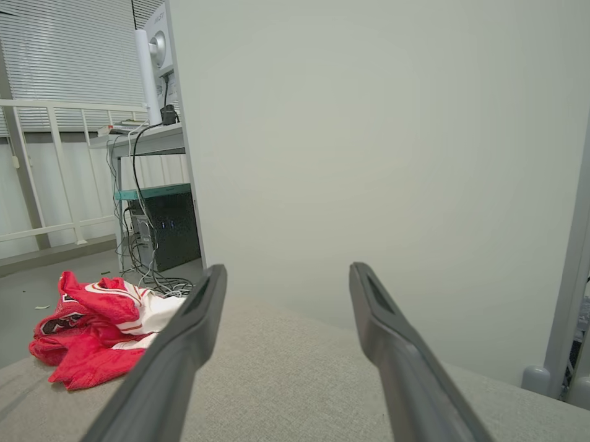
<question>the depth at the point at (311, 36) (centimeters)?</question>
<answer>Looks like 67.9 centimeters.</answer>
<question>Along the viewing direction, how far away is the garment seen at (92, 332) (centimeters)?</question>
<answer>About 39.0 centimeters from the camera.</answer>
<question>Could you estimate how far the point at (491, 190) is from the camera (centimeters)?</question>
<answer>Around 52.9 centimeters.</answer>
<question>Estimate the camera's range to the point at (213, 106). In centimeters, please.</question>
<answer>90.7 centimeters from the camera.</answer>
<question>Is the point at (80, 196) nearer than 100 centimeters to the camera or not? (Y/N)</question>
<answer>N</answer>
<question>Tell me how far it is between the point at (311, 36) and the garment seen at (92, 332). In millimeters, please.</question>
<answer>About 688 millimeters apart.</answer>
